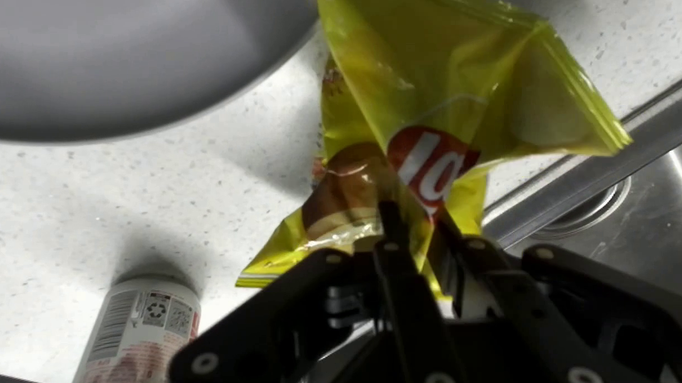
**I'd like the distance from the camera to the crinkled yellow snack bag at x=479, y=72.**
About 133 millimetres.

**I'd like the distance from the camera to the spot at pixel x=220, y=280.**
About 256 millimetres.

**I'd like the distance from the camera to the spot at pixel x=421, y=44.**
About 132 millimetres.

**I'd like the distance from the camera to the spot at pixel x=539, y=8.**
About 164 millimetres.

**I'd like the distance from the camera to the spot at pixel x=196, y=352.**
About 87 millimetres.

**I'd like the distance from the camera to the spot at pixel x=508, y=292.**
About 96 millimetres.

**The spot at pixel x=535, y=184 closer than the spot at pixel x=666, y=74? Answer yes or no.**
No.

